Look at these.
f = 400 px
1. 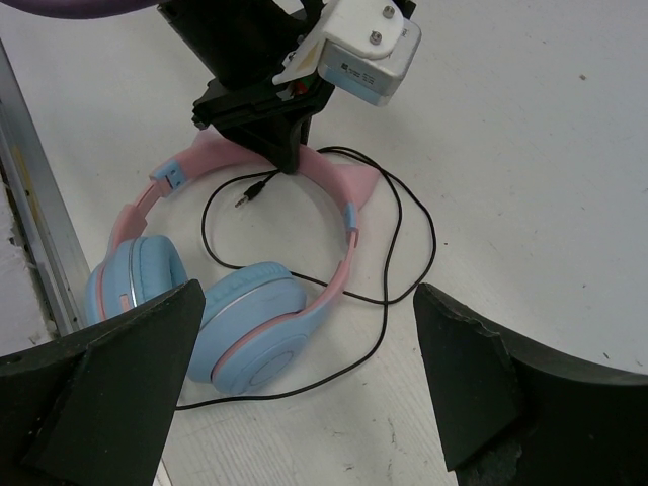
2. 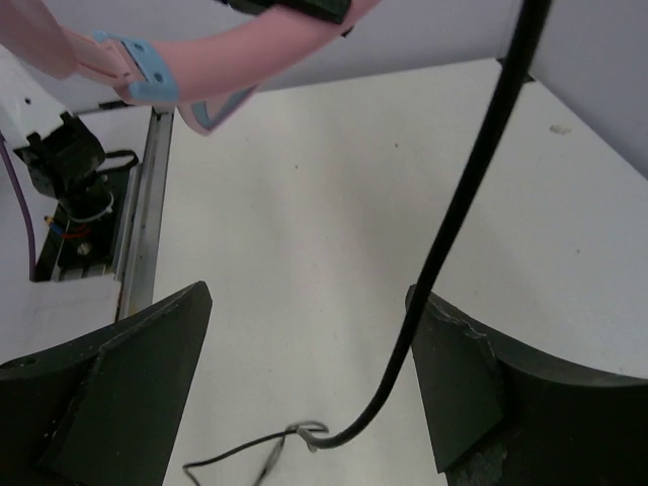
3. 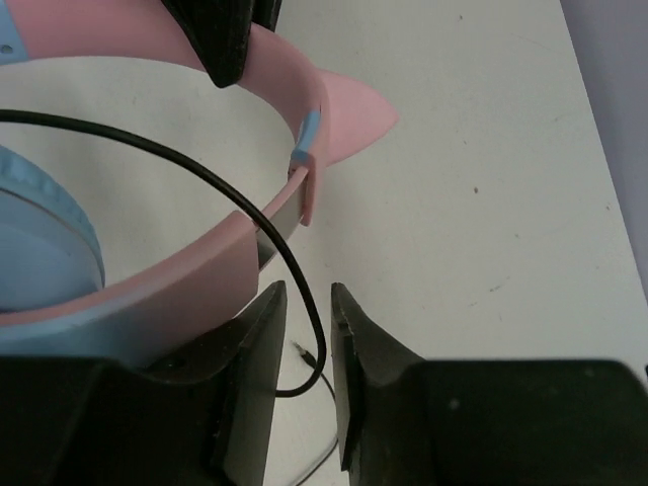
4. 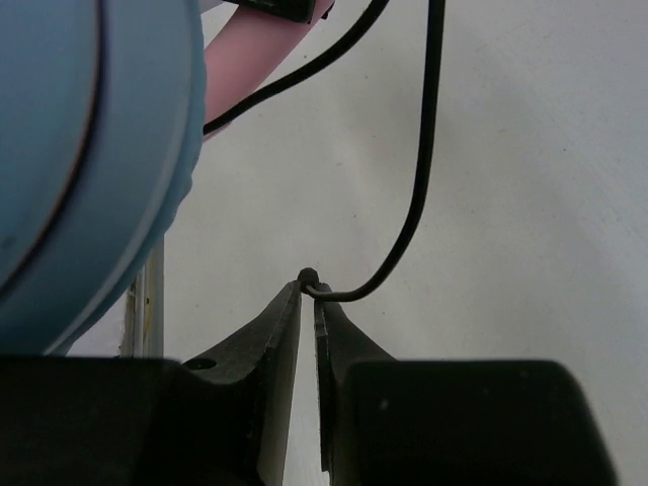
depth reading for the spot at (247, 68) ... 0.176 m
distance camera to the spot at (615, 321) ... 0.250 m
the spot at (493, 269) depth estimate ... 0.293 m
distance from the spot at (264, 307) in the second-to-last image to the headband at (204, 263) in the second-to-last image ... 0.039 m
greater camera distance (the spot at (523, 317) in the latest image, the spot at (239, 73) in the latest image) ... the spot at (523, 317) in the latest image
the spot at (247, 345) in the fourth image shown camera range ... 0.088 m
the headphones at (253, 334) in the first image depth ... 0.227 m
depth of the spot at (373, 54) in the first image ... 0.189 m
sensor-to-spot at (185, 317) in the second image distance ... 0.123 m
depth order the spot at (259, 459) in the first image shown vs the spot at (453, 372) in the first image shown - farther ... the spot at (259, 459) in the first image shown
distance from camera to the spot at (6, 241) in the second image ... 0.562 m
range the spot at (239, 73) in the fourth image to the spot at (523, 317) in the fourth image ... 0.234 m
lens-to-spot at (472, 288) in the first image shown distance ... 0.300 m
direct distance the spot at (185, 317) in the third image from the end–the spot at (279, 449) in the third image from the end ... 0.293 m
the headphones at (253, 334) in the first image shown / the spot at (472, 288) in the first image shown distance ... 0.170 m
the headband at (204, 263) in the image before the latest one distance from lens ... 0.081 m
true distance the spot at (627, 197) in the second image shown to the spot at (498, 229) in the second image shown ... 0.200 m
